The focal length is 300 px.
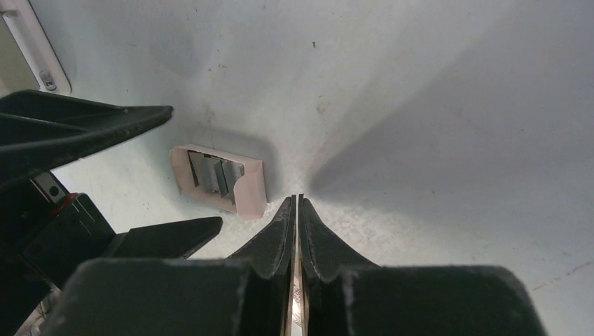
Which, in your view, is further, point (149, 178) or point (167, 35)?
point (149, 178)

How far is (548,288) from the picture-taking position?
4.49 inches

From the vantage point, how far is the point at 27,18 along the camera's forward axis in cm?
21.4

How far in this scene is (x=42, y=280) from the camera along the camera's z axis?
0.161 m

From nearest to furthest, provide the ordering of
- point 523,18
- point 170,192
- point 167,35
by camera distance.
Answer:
point 523,18, point 167,35, point 170,192

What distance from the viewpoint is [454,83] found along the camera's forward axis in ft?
0.329

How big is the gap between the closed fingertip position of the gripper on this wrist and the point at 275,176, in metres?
0.021

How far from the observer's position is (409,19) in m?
0.098

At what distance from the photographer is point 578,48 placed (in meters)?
0.081

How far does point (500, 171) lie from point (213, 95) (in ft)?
0.439

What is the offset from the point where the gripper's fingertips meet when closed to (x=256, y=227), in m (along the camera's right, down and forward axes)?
(-0.026, 0.021, 0.043)

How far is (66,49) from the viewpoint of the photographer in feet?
0.706

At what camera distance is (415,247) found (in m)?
0.137

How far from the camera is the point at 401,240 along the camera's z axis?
139mm

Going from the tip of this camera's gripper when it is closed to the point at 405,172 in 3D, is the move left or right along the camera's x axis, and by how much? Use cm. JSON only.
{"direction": "right", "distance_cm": 4.5}

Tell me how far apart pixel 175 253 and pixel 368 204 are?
119mm

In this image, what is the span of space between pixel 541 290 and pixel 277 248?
10.8cm

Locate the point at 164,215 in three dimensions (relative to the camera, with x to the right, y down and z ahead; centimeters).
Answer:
(-11.2, 3.9, 25.0)

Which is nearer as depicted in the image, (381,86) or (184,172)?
(381,86)

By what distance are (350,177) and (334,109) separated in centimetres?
3.2

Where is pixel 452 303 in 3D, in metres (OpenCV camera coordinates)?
(0.016, 0.014, 0.031)

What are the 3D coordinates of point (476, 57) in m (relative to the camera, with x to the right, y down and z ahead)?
(0.055, -0.035, 0.094)

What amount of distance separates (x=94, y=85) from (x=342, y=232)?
0.668ft

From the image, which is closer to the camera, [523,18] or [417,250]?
[523,18]

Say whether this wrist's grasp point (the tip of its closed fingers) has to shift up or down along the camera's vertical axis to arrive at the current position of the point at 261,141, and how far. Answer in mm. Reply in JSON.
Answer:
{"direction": "up", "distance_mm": 31}

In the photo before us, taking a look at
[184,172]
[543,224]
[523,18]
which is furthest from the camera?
[184,172]
